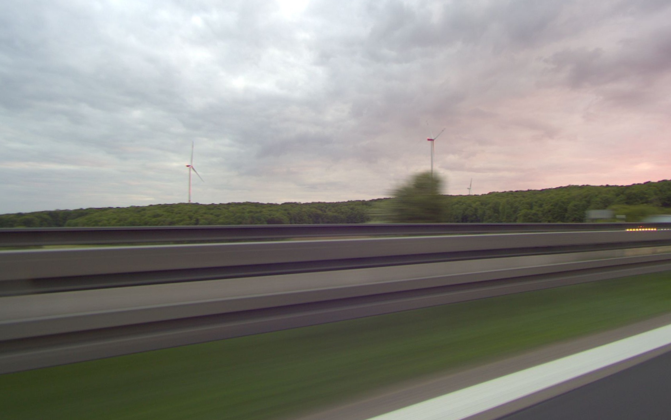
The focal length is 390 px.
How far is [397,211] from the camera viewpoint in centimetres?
2689

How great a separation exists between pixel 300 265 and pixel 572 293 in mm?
4871

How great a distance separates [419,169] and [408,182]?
1.26 metres

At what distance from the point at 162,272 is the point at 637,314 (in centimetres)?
620

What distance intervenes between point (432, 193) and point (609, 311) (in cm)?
2131

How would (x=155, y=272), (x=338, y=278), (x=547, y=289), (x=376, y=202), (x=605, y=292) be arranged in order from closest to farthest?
(x=155, y=272)
(x=547, y=289)
(x=605, y=292)
(x=338, y=278)
(x=376, y=202)

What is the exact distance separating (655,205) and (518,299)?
161ft

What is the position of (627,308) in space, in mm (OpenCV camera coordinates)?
(4258, 1376, 5568)

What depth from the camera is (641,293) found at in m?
6.46

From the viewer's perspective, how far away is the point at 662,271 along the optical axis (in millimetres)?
7777

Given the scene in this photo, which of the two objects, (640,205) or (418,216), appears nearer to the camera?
(418,216)

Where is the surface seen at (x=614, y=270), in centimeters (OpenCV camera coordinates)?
(445, 92, 610)

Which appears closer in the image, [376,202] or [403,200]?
[403,200]

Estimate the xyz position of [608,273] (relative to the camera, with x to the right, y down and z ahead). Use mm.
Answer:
(4275, 944, 5986)

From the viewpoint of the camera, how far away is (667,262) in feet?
23.3

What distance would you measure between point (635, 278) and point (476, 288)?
16.6ft

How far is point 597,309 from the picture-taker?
5.42m

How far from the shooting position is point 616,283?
701 cm

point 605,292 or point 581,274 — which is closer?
point 581,274

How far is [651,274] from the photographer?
25.8 feet

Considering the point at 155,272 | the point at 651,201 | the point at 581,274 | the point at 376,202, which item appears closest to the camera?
the point at 155,272

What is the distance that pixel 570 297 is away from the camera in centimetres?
588

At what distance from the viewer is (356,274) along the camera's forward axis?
29.8ft
